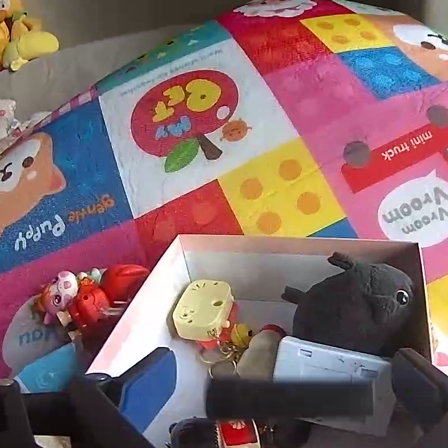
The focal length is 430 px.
[request] What sign is the black plush bird's horizontal offset from centre if rightward counts as positive, positive or negative?
[reply] positive
[request] Which edge of the image, left or right, should be trimmed inward to remove the black plush bird while keeping the cream square toy?
[reply] right
